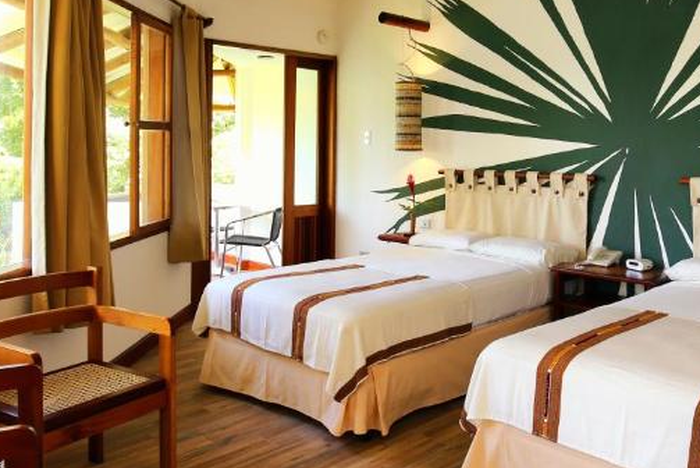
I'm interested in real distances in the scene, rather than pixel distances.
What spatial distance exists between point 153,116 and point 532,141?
8.54ft

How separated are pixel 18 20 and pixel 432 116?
9.90ft

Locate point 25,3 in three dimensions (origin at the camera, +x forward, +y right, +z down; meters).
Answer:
(3.27, -1.49, -1.09)

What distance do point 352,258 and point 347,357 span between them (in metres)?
1.40

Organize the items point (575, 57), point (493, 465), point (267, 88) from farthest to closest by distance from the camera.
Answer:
point (267, 88) → point (575, 57) → point (493, 465)

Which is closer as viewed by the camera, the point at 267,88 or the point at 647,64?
the point at 647,64

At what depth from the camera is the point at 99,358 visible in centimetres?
306

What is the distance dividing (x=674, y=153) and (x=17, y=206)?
353 cm

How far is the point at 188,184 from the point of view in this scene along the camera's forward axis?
4.88 meters

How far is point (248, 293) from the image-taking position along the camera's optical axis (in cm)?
357

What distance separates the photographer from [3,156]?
127 inches

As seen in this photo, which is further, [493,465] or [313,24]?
[313,24]

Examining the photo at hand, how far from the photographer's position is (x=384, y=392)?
10.4 ft

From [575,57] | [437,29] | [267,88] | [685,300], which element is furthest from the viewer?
[267,88]

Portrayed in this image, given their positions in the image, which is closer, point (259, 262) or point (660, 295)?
point (660, 295)

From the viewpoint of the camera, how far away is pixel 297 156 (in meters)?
6.24

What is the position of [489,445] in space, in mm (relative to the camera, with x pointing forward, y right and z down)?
(2575, 530, 772)

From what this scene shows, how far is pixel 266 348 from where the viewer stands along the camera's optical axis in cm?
348

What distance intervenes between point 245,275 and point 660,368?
233 centimetres

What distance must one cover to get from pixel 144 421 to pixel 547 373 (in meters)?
2.01

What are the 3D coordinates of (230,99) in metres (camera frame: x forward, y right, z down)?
(7.74, -1.32, -1.54)

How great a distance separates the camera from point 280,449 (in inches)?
124

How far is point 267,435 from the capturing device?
329 centimetres
